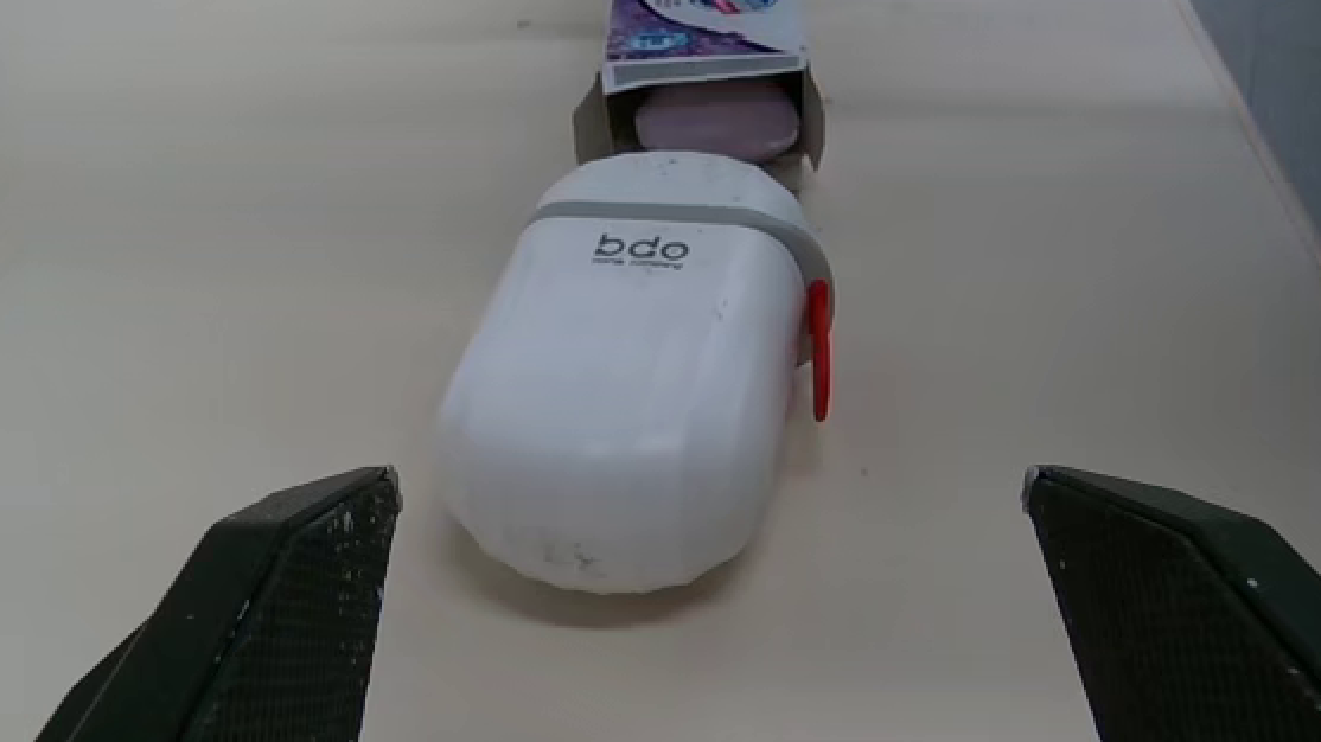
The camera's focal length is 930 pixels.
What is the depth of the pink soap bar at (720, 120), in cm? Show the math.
Real size ≈ 4.6 cm
Opposite edges: (636, 120), (798, 120)
Size in the image = 798 − 636 = 162 px
Depth = focal length × real size ÷ size in the image = 930 × 4.6 ÷ 162 = 26.4 cm
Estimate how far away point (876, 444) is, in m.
0.193
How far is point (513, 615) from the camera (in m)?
0.172
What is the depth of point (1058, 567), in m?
0.098
